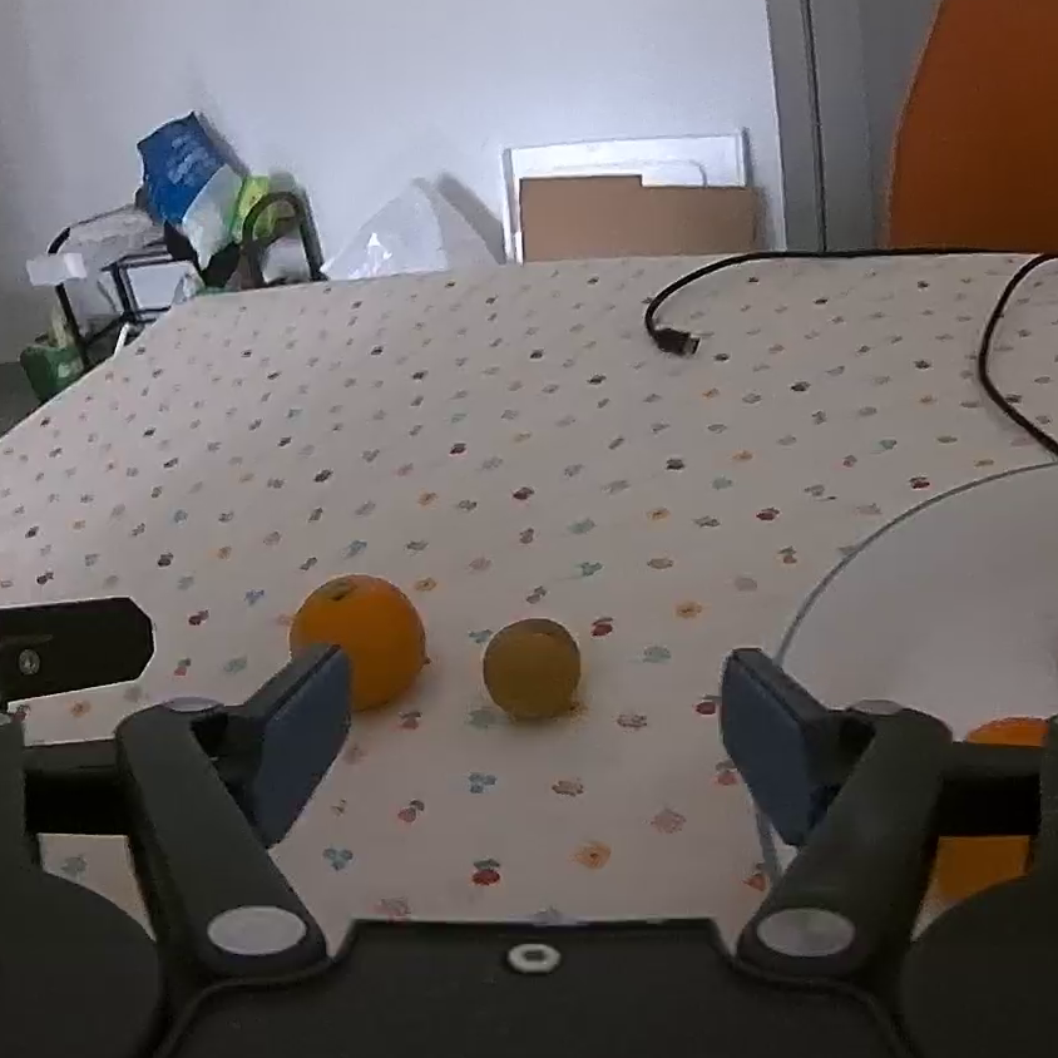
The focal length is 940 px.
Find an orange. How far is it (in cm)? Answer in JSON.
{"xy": [370, 619], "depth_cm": 25.4}
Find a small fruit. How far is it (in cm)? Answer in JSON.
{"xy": [530, 671], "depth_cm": 24.3}
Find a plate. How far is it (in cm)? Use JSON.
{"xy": [948, 614], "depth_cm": 22.3}
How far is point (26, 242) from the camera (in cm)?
223.9
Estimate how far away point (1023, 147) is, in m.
0.565
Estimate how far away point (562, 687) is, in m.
0.243
